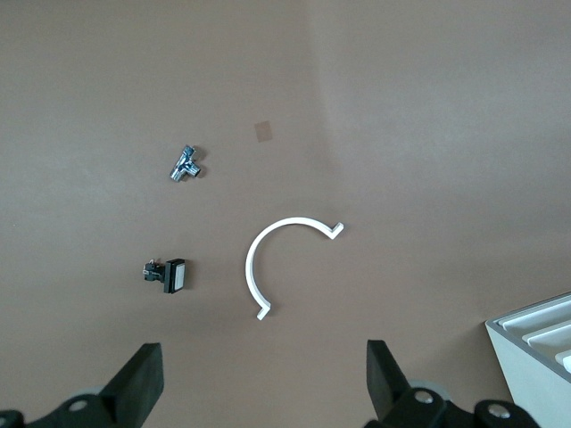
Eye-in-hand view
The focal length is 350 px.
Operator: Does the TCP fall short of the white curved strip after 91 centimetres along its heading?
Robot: Nope.
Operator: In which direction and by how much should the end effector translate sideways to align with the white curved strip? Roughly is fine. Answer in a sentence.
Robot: The lateral shift required before the jaws line up with the white curved strip is 8 centimetres to the right.
